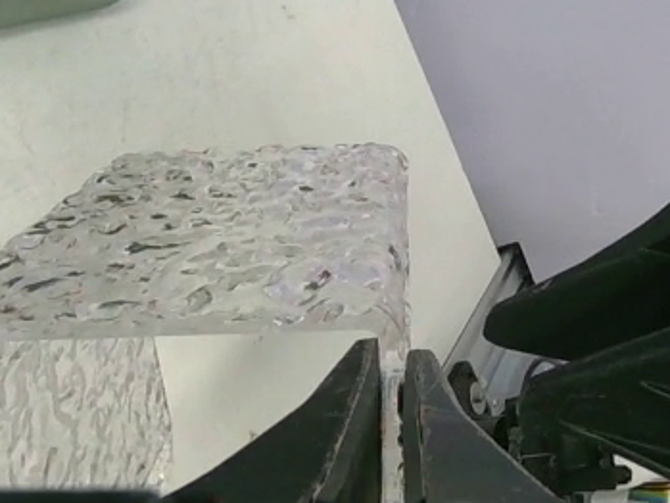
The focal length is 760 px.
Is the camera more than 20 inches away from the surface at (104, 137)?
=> No.
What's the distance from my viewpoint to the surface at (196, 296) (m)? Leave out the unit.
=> 0.125
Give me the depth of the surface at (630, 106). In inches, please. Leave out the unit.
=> 27.6
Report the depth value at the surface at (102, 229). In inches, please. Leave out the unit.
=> 6.3
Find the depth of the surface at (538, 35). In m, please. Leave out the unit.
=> 0.711
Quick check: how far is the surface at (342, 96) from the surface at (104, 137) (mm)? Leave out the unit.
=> 245
